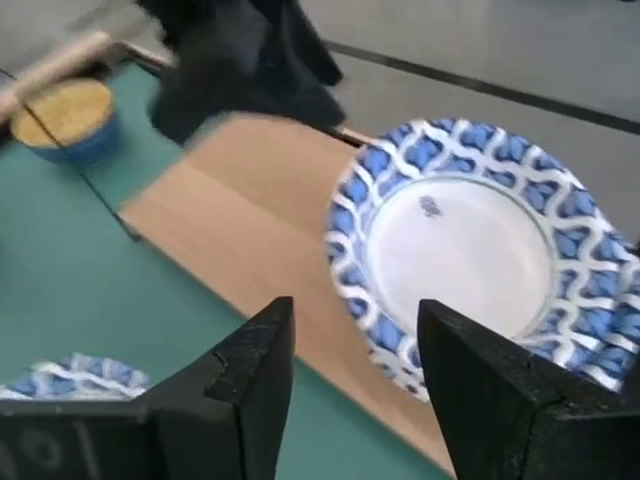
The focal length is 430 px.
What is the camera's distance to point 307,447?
1.048 ft

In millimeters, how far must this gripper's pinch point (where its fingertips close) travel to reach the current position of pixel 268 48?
153

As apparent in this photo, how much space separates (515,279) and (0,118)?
69.9 centimetres

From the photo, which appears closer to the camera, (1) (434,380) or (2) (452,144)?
(1) (434,380)

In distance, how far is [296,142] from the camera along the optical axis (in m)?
0.466

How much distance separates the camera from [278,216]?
1.328 feet

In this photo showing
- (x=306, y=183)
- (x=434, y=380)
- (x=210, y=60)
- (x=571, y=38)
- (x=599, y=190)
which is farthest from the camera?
(x=571, y=38)

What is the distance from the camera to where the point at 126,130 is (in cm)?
57.4

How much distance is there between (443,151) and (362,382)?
0.588 ft

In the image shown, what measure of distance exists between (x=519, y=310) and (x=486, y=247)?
52 millimetres

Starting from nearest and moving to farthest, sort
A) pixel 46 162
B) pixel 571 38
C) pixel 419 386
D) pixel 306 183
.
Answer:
pixel 419 386
pixel 306 183
pixel 46 162
pixel 571 38

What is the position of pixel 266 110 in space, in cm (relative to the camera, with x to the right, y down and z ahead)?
(-3.0, -7.3, 24.2)

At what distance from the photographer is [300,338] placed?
1.085 feet

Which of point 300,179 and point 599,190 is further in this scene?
point 599,190

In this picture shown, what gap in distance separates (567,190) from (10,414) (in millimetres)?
324

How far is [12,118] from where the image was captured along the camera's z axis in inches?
24.06

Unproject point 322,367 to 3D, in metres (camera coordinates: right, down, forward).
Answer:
(0.001, 0.093, 0.315)

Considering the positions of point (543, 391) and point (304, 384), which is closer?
point (543, 391)

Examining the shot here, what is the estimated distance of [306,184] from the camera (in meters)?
0.426

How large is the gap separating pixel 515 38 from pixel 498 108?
53.2 cm

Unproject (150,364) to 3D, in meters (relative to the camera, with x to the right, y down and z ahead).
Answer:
(-0.148, 0.109, 0.372)

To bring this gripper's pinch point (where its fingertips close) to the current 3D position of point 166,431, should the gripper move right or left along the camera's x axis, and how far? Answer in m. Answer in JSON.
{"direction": "left", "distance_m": 0.023}

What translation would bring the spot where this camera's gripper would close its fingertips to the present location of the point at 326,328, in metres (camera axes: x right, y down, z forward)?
(-0.005, 0.049, 0.222)

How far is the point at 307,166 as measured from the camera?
1.447 ft

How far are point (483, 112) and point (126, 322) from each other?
1.685 m

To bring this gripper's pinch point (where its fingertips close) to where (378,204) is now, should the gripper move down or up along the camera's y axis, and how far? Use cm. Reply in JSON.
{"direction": "up", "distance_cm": 4.5}

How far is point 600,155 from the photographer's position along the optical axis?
1.535 metres
